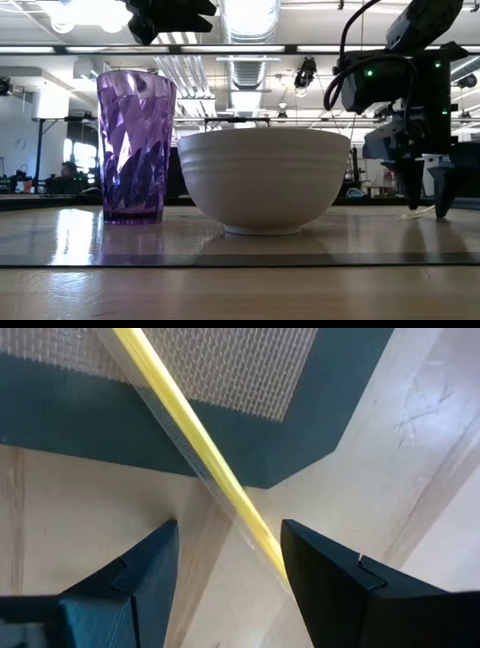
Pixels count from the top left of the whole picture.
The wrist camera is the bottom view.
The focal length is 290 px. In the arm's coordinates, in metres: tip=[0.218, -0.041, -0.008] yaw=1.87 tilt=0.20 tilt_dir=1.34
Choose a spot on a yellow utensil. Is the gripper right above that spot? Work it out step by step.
Yellow utensil: pixel (194, 453)
Spot straight below the gripper: (234, 528)
Error right in the image ≈ -0.015 m
Error up in the image ≈ 0.032 m
Image right, in the arm's axes = (cos(yaw), sin(yaw)) = (cos(1.87), sin(1.87)) = (-0.295, 0.956)
Image up, in the arm's axes = (-sin(yaw), cos(yaw)) = (-0.956, -0.295)
Move = error right * image right + error up * image up = -0.015 * (-0.295, 0.956) + 0.032 * (-0.956, -0.295) = (-0.026, -0.024) m
Target = tip + move = (0.218, -0.041) + (-0.026, -0.024) = (0.192, -0.065) m
Length of the move = sqrt((-0.026)^2 + (-0.024)^2) = 0.035 m
Lined up (within 0.02 m)? 0.035 >= 0.02, so no
